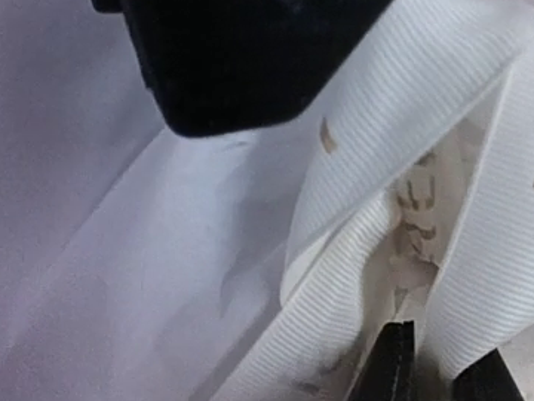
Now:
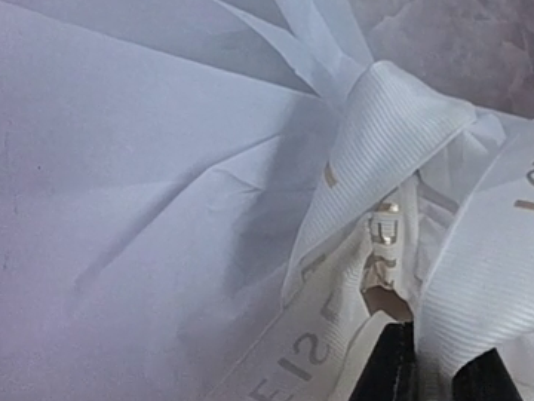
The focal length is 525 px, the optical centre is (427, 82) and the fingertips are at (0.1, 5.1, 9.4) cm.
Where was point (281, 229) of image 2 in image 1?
[281, 193]
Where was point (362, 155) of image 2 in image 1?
[371, 103]
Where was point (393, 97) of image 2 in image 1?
[414, 7]
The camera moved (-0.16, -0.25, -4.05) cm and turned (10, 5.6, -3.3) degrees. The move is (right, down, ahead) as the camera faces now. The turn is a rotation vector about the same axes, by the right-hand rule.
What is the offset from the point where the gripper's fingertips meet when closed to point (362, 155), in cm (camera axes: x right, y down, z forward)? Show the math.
In image 1: (371, 103)
Lens distortion: small
Corrected for the turn = (371, 103) rotated by (-10, -5.6, 3.3) degrees = (313, 193)
Shift in x = 313 − 362 = -49 px
Pixels from centre = 313 − 427 = -114 px
Depth = (focal length × move right − pixels from centre × move ahead) / shift = (525 × (-0.16) − (-114) × (-4.05)) / (-49) = (-84 − 461.7) / (-49) = -545.7 / (-49) = 11.1 cm
Right of the camera = (x − centre x) × depth / focal length = (362 − 427) × 11.1 / 525 = -1.4 cm
Down from the camera = (y − centre y) × depth / focal length = (155 − 82) × 11.1 / 525 = 1.5 cm
From the fingertips = (right, down, depth) − fingertips = (-1.4, 1.5, 11.1) − (0.1, 5.1, 9.4) = (-1.5, -3.6, 1.7) cm
If I closed now, would that point be between the fingertips? no
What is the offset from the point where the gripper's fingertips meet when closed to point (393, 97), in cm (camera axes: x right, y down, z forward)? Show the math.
In image 1: (414, 7)
Lens distortion: small
Corrected for the turn = (414, 7) rotated by (-10, -5.6, 3.3) degrees = (364, 97)
Shift in x = 364 − 393 = -29 px
Pixels from centre = 364 − 427 = -63 px
Depth = (focal length × move right − pixels from centre × move ahead) / shift = (525 × (-0.16) − (-63) × (-4.05)) / (-29) = (-84 − 255.15) / (-29) = -339.15 / (-29) = 11.7 cm
Right of the camera = (x − centre x) × depth / focal length = (393 − 427) × 11.7 / 525 = -0.8 cm
Down from the camera = (y − centre y) × depth / focal length = (97 − 82) × 11.7 / 525 = 0.3 cm
From the fingertips = (right, down, depth) − fingertips = (-0.8, 0.3, 11.7) − (0.1, 5.1, 9.4) = (-0.9, -4.8, 2.3) cm
If I closed now, would that point be between the fingertips? no
